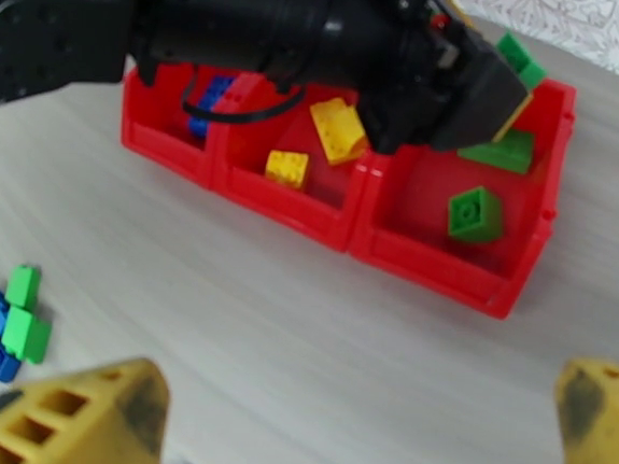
Which side of the yellow lego seen at (x=284, y=167), left or right as the camera sees it, would you poke so that it slides farther from the green lego seen at (x=473, y=210)? right
Fill the blank with left or right so the sentence is correct for the camera view: 'The gripper is not to the ___ of the yellow lego seen at (x=284, y=167).' left
